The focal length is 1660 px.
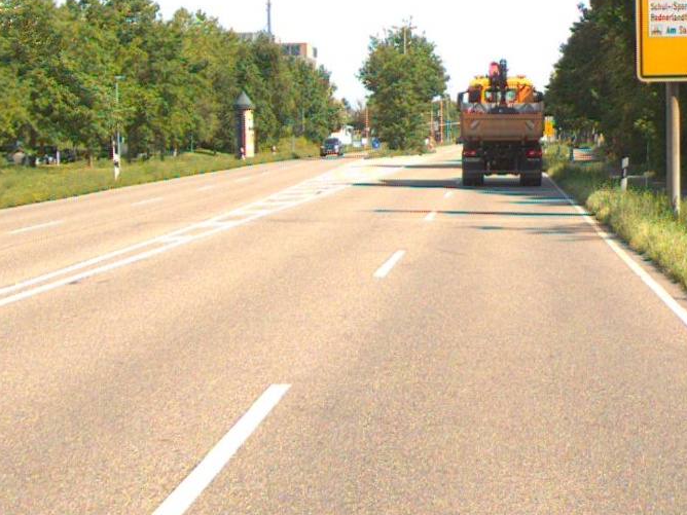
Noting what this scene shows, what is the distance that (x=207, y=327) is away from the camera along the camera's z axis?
13.3 m

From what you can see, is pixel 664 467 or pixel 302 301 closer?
pixel 664 467

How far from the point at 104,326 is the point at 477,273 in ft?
19.2

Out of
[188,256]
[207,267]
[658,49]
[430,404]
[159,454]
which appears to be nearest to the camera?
[159,454]

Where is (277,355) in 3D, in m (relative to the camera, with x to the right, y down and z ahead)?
(-0.44, 0.63, 11.57)

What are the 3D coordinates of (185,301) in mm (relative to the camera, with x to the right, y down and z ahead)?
(-1422, 377, 15497)

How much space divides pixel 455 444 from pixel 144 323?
589cm

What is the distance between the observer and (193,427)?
28.9 ft

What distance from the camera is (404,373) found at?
419 inches

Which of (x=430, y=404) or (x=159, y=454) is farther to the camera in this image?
(x=430, y=404)

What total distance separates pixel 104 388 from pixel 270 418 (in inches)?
65.8

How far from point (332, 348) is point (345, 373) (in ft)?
3.59

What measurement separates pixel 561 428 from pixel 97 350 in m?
4.41

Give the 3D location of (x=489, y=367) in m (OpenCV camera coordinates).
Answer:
(0.95, 0.69, 10.94)

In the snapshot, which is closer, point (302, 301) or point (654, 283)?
point (302, 301)

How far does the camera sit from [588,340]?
12.3m

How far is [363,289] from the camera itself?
16.4m

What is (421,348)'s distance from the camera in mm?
11906

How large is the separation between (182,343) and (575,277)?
21.5 feet

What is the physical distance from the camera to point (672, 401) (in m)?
9.44

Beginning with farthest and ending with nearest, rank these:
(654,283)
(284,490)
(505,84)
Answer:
(505,84) > (654,283) > (284,490)

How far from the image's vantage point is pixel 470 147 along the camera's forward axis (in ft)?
166

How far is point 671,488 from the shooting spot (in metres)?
7.18
